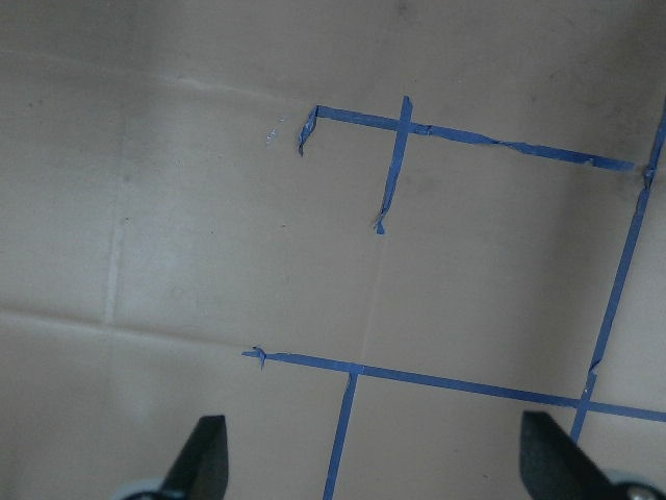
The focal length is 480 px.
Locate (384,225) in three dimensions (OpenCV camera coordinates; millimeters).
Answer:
(47, -23, 463)

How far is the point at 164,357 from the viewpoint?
48.4 centimetres

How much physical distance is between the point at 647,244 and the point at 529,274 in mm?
118

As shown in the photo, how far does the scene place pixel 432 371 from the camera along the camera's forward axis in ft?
1.607

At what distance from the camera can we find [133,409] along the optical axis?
0.494 meters

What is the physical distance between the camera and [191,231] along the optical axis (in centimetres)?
46.1

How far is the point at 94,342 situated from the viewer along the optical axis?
480mm

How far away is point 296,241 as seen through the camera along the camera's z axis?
46.4 cm

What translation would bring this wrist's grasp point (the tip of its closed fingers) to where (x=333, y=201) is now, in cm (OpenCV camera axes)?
(-1.3, -10.3, 29.8)

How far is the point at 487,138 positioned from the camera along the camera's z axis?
0.449 metres

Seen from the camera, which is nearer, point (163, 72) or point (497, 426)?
point (163, 72)

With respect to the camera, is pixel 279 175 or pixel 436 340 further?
pixel 436 340

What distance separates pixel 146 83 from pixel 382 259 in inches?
10.66

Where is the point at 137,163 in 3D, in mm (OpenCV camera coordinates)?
(-183, -81, 449)

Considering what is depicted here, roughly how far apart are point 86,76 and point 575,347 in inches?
21.01

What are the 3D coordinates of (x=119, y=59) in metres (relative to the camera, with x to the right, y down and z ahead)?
(-0.193, -0.170, 0.433)

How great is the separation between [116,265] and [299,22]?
0.930ft

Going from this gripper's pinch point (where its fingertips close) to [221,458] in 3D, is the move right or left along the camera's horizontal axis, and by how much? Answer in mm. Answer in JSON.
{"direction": "left", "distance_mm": 45}

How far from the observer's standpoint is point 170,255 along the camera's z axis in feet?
1.527

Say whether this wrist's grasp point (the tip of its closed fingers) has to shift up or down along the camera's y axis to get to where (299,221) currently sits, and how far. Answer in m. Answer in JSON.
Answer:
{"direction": "up", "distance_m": 0.085}

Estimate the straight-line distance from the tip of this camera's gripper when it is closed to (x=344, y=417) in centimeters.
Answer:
35.7

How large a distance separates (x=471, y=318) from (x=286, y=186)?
22.3 centimetres

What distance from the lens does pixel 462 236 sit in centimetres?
46.6

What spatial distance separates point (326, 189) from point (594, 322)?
0.299 meters

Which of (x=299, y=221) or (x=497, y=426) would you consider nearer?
(x=299, y=221)
